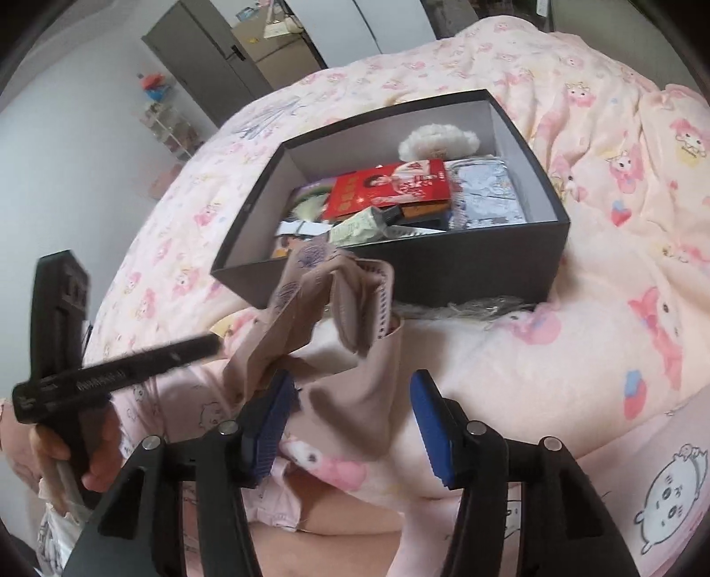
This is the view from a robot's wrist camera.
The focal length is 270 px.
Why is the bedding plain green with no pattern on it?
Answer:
The bedding is actually pale pink and peach, printed with cartoon characters.
depth of the red packet near 391,187
(in meters) Format: JSON
Answer:
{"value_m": 0.274}
Tell me how far into the scene the white puff near 437,137 sits, measured from the camera. (in meters) Format: JSON
Answer:
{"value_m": 0.265}
Need depth of the tube near 359,224 from the camera. (in meters) Format: JSON
Answer:
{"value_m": 0.218}
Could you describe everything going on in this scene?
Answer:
An open dark box filled with assorted small items, including a red packet and something white and fluffy, sits on a bed with cartoon-print bedding. In front of it is a strip of brownish-pink fabric near the blue-tipped jaws of a gripper, while a hand holds another black device on the left. A pale wall and some cabinets are visible in the background.
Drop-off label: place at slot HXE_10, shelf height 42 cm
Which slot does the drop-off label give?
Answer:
Slot HXE_10
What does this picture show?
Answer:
It shows a gripper close to a piece of brownish-pink fabric on a bed, with an open box of small items behind it.
What is the distance between the camera and the box near 466,266 (meters)? Format: JSON
Answer:
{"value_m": 0.171}
